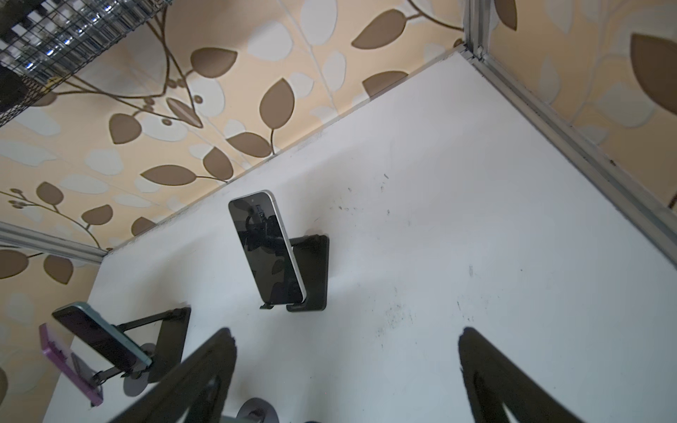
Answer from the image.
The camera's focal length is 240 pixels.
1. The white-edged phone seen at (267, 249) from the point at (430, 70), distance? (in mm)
459 mm.
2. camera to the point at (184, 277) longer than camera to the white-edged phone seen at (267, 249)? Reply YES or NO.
YES.
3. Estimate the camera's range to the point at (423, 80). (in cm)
49.1 cm.
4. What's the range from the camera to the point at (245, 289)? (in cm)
44.6 cm.
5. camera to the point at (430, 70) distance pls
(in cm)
49.4 cm.
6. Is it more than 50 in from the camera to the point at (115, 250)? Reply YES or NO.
NO.
